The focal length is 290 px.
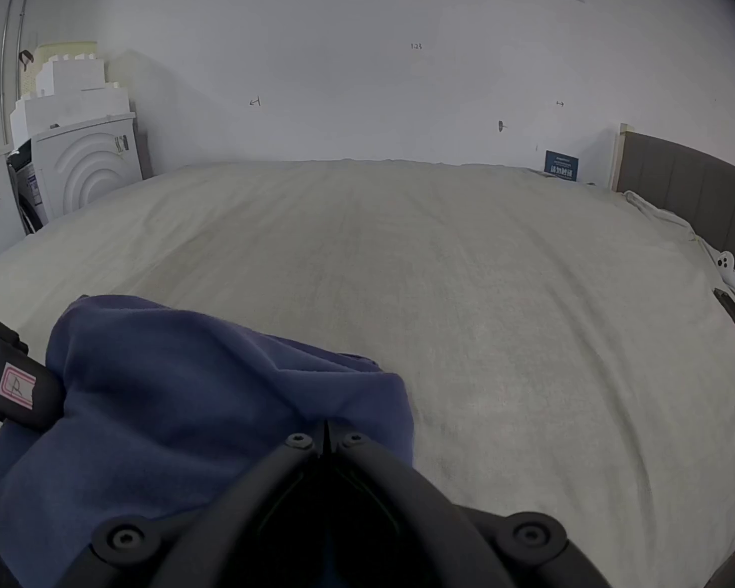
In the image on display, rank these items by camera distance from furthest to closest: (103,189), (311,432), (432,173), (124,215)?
(103,189) > (432,173) > (124,215) > (311,432)

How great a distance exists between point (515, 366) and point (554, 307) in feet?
0.308

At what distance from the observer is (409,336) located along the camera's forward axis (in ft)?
0.611

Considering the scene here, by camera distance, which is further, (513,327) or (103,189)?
(103,189)

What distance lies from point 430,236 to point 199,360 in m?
0.274

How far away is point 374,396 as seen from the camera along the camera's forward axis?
11.5cm

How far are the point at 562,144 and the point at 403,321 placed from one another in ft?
4.110

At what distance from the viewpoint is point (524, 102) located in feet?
2.803

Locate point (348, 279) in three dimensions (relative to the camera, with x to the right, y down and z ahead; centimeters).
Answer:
(-1.6, -1.2, 23.7)

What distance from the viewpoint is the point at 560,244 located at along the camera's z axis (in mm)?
331

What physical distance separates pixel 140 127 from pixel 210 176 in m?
0.848

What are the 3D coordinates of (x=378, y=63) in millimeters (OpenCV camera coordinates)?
(67, -845, 834)

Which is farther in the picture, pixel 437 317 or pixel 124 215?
pixel 124 215

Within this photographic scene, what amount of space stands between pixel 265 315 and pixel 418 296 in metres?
0.117

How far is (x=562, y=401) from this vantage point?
0.143 meters

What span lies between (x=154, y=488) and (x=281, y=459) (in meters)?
0.077

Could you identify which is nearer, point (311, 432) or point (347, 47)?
point (311, 432)

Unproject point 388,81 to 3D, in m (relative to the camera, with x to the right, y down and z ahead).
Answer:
(0.102, -0.783, 0.871)

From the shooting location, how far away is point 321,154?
1.034 metres

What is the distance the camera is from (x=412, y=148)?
3.296 feet

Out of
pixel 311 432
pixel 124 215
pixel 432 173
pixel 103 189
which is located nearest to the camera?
pixel 311 432

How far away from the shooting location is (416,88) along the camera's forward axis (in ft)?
2.883

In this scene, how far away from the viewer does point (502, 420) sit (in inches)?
5.29
